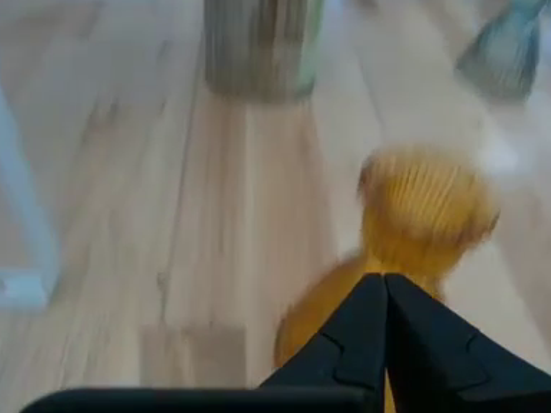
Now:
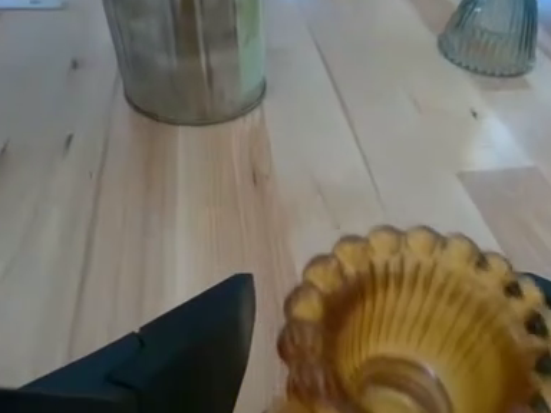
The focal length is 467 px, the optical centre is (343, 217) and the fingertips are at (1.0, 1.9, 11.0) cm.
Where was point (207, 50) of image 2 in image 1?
[279, 47]
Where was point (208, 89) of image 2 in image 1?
[275, 75]
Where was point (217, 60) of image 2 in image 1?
[284, 56]
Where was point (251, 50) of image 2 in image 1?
[310, 53]
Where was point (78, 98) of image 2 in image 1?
[168, 72]
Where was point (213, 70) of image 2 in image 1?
[280, 63]
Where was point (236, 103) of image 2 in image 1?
[292, 91]
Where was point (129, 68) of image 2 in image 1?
[217, 53]
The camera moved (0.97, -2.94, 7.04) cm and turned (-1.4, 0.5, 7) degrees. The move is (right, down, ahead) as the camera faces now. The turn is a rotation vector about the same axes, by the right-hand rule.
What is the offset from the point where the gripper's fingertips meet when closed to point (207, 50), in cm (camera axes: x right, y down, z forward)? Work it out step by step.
Match in image 1: (279, 47)
Lens distortion: small
With the camera's turn undone = (279, 47) rotated by (1.4, -0.5, -7) degrees = (253, 43)
Disparity in x = 253 - 207 = 46 px
Pixels from centre = 253 - 343 = -90 px
Depth = (focal length × move right - pixels from centre × move ahead) / disparity = (467 × 0.97 - (-90) × 7.04) / 46 = (452.99 - (-633.6)) / 46 = 1086.59 / 46 = 23.6 cm
Right of the camera = (x - centre x) × depth / focal length = (207 - 343) × 23.6 / 467 = -6.9 cm
Down from the camera = (y - centre y) × depth / focal length = (50 - 217) × 23.6 / 467 = -8.4 cm
From the fingertips = (right, down, depth) - fingertips = (-6.9, -8.4, 23.6) - (1.0, 1.9, 11.0) = (-7.9, -10.3, 12.6) cm
Between the fingers? no
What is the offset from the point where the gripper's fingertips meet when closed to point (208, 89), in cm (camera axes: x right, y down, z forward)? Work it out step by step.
Match in image 1: (275, 75)
Lens distortion: small
With the camera's turn undone = (275, 75) rotated by (1.4, -0.5, -7) degrees = (253, 72)
Disparity in x = 253 - 208 = 45 px
Pixels from centre = 253 - 343 = -90 px
Depth = (focal length × move right - pixels from centre × move ahead) / disparity = (467 × 0.97 - (-90) × 7.04) / 45 = (452.99 - (-633.6)) / 45 = 1086.59 / 45 = 24.1 cm
Right of the camera = (x - centre x) × depth / focal length = (208 - 343) × 24.1 / 467 = -7.0 cm
Down from the camera = (y - centre y) × depth / focal length = (89 - 217) × 24.1 / 467 = -6.6 cm
From the fingertips = (right, down, depth) - fingertips = (-7.0, -6.6, 24.1) - (1.0, 1.9, 11.0) = (-8.0, -8.5, 13.1) cm
Between the fingers? no
